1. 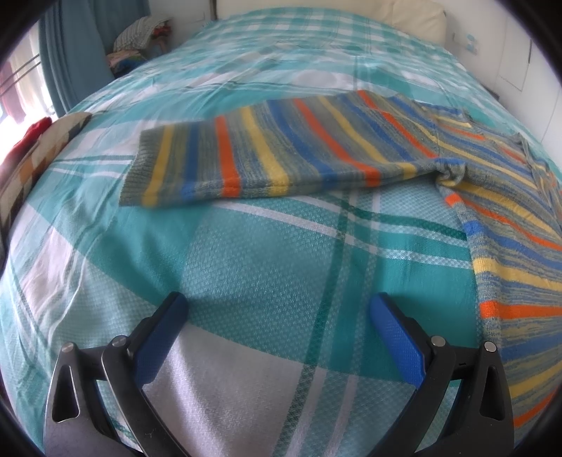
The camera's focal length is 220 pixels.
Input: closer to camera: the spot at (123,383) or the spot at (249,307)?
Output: The spot at (123,383) is nearer the lens.
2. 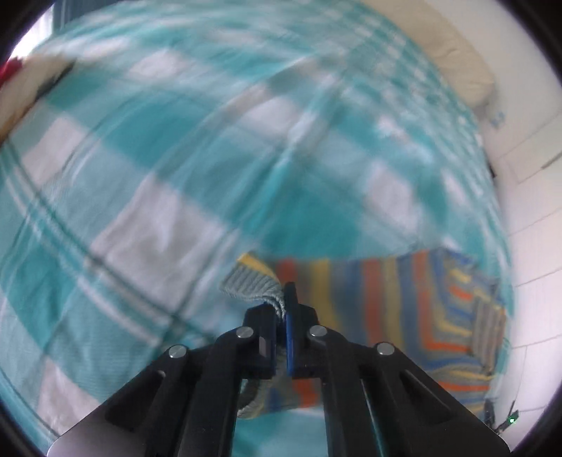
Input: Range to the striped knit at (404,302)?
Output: That's 17.8 cm.
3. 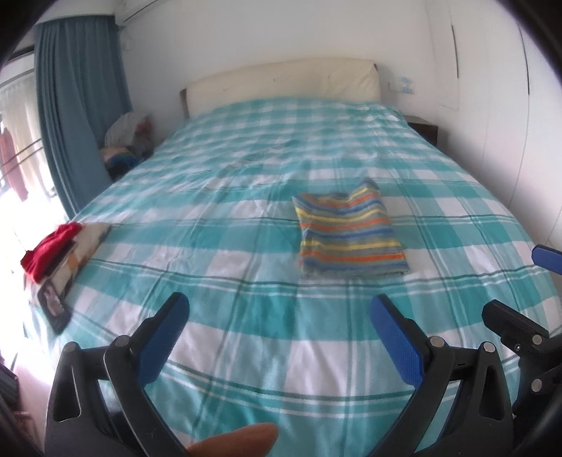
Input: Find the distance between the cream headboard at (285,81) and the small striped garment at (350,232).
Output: They're about 151.5 cm apart.
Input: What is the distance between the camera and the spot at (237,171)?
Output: Around 75.8 cm.
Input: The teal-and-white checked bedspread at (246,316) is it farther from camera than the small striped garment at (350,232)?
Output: No
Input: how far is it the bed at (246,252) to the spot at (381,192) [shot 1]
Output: They're about 9.0 cm apart.
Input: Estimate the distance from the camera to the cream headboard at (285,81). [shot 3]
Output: Somewhere near 137.6 cm.
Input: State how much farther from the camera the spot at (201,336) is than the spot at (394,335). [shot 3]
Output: by 20.7 cm
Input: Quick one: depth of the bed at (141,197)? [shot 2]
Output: I'd say 13.0 cm.
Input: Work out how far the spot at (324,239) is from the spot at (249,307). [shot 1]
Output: Just about 5.0 cm.
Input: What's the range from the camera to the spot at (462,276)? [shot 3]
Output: Close to 27.8 cm.
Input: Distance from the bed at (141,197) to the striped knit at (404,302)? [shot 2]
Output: That's roughly 24.2 cm.
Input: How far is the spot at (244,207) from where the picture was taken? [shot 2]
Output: Around 15.4 cm.
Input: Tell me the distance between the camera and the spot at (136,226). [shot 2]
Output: It's roughly 12.3 cm from the lens.
